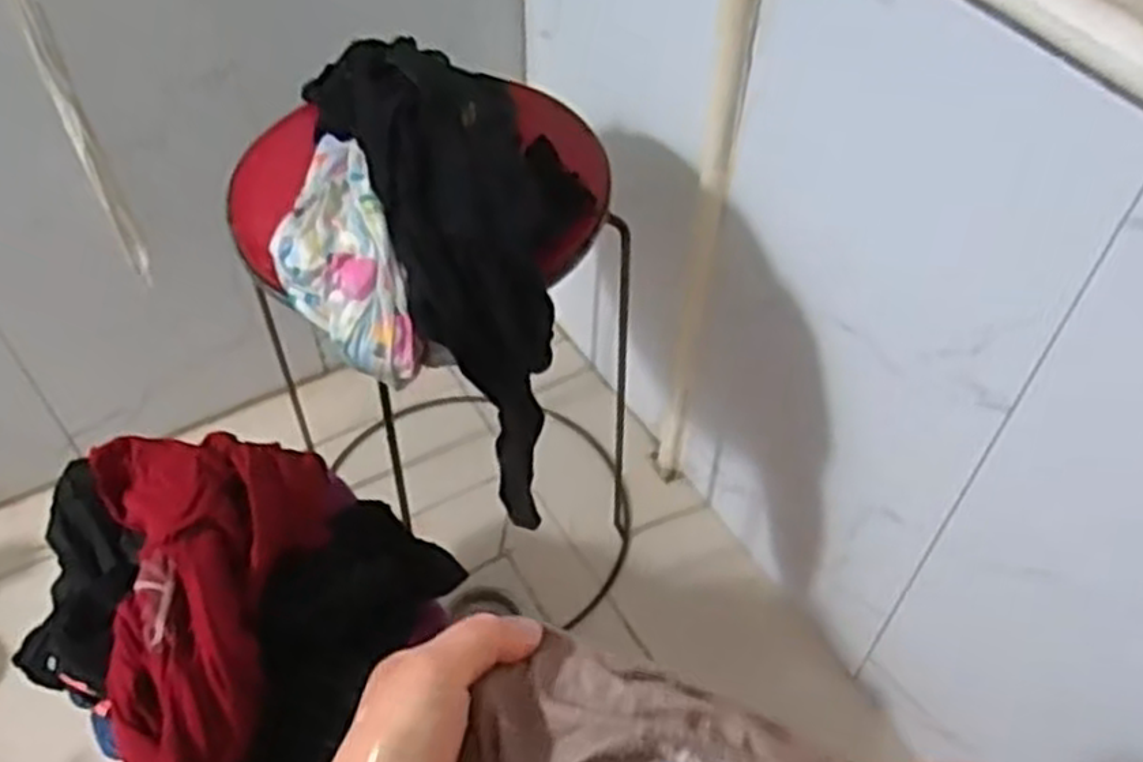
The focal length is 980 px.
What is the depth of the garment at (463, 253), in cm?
73.1
